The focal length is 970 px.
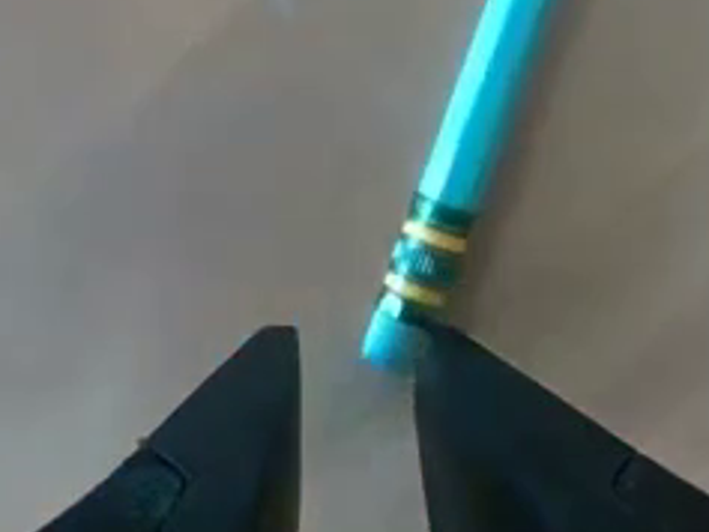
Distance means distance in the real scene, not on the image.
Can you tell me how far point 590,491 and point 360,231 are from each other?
4.4 centimetres

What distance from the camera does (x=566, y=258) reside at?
0.366ft

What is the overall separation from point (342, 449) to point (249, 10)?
5.1 centimetres

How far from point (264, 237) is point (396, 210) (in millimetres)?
15

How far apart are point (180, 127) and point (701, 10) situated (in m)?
0.058

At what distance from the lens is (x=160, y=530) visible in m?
0.063

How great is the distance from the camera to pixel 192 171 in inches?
4.18

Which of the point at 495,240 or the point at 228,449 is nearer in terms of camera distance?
the point at 228,449

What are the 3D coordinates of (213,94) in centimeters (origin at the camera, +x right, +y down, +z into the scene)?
(-1.6, -1.9, 10.5)

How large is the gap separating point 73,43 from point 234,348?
0.126ft

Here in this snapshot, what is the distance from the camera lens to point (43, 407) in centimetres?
11.0

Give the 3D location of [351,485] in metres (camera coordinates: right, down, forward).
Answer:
(-0.001, 0.025, 0.115)

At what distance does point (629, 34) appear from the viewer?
0.351 ft

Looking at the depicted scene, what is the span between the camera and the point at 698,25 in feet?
0.352

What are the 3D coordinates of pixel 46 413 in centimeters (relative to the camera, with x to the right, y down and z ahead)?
(-3.6, 1.7, 11.1)

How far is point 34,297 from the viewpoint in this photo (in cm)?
10.8

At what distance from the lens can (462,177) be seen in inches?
4.16

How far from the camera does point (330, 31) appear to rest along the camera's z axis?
0.104m

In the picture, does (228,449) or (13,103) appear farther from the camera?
(13,103)

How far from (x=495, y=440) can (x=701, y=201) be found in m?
0.043
